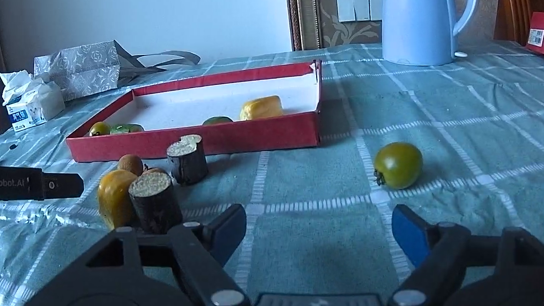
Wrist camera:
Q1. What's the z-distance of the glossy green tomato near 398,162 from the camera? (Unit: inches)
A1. 8in

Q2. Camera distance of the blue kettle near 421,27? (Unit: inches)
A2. 20in

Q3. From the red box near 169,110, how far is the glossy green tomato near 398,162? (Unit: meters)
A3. 0.35m

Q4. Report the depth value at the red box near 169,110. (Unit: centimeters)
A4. 42cm

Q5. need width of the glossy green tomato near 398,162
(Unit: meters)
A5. 0.03m

